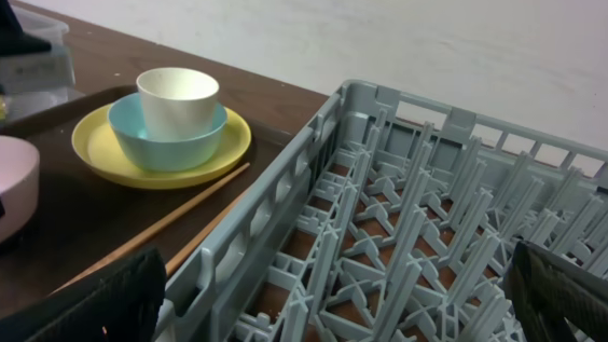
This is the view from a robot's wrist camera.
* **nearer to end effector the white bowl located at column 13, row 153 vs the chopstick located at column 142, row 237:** chopstick
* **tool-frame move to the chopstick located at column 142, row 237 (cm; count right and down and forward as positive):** [-15.6, 11.7, 15.7]
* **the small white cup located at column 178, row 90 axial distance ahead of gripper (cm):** 28.7
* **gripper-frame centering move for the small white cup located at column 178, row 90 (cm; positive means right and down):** [-16.2, 2.8]
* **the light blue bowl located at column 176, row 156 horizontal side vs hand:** left
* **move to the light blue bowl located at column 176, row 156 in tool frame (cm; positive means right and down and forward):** [-15.5, 8.3, 24.0]
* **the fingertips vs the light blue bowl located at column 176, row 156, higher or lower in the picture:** lower
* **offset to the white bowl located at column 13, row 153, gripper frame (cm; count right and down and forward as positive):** [-26.4, 5.4, 18.5]
